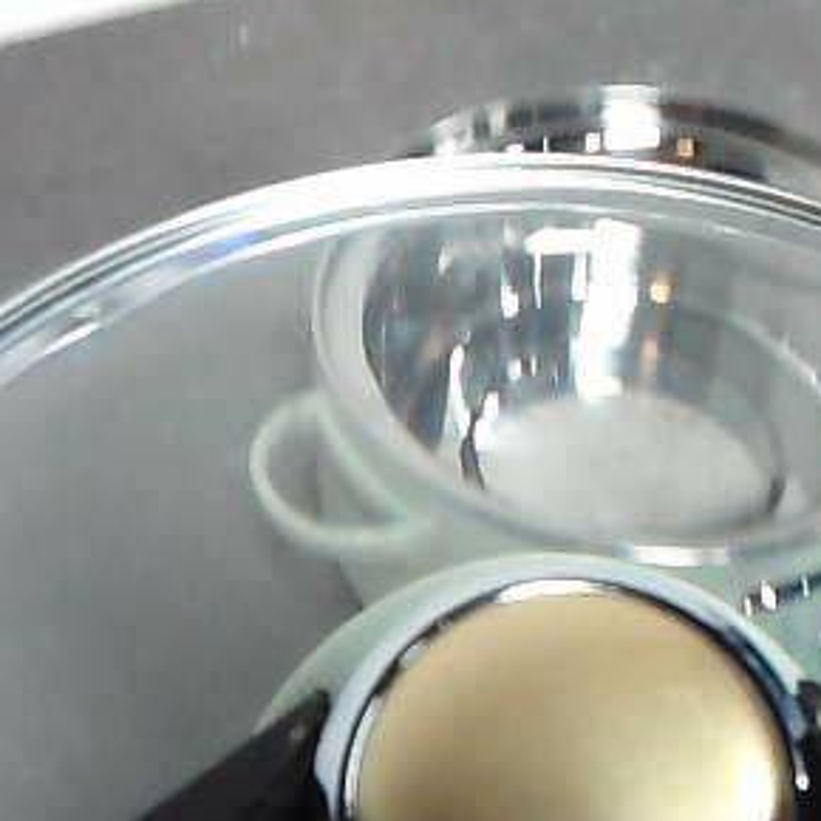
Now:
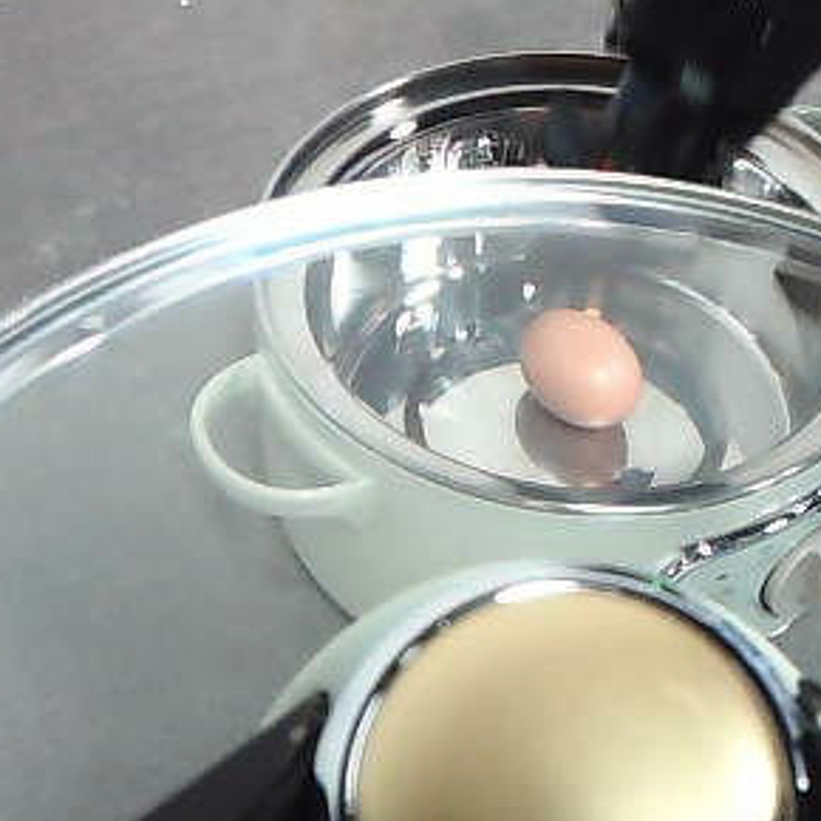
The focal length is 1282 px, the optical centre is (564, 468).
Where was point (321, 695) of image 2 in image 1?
on the gripper
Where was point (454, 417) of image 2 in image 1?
[512, 459]
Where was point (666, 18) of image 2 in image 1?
moved
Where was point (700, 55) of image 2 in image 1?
moved
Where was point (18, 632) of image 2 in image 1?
[72, 663]
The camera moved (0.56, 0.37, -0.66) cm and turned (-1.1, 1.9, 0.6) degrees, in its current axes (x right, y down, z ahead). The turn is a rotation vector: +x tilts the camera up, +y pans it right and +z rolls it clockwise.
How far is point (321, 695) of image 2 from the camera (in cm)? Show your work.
Match in image 1: it moves with the camera, so can't triangulate
Depth by eye ≈ 12.7 cm
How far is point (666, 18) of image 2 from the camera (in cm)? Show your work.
Match in image 1: it moved, so can't triangulate
Depth by eye ≈ 40.3 cm
